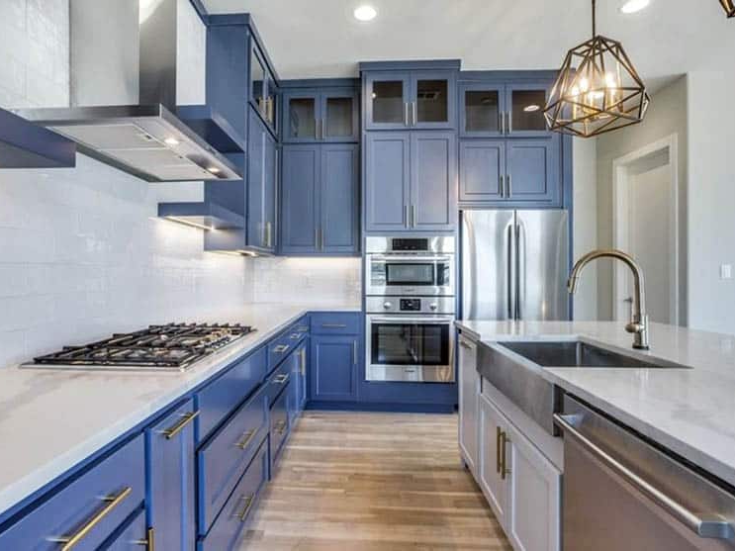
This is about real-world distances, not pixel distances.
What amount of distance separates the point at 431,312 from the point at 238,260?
178 cm

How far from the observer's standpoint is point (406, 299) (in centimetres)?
323

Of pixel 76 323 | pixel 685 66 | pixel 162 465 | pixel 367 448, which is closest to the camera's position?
pixel 162 465

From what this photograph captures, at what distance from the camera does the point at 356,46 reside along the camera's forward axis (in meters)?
2.94

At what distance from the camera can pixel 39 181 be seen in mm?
1329

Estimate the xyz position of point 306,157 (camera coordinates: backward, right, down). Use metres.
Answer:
(-3.47, -0.56, -1.08)

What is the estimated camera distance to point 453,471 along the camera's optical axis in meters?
2.29

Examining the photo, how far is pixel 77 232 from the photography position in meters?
1.51

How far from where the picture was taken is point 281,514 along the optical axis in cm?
187

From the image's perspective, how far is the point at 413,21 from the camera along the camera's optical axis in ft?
8.69

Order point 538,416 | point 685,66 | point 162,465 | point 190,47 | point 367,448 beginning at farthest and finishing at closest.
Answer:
point 685,66 → point 367,448 → point 190,47 → point 538,416 → point 162,465

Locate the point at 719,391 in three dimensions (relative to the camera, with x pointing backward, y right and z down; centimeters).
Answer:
(-90, 83, 27)

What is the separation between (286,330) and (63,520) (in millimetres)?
1739

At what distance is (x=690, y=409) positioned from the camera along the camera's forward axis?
2.58ft

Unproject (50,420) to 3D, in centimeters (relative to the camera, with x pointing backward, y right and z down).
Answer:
(-75, -63, 29)

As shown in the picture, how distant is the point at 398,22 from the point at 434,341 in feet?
7.92

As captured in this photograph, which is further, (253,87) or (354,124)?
(354,124)

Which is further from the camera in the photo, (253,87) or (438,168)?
(438,168)

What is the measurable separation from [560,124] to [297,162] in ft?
7.71

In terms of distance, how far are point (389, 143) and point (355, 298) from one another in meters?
1.50

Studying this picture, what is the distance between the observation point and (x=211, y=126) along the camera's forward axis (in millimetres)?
1668

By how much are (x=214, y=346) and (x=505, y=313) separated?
2.54 m

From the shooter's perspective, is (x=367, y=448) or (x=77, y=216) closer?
(x=77, y=216)
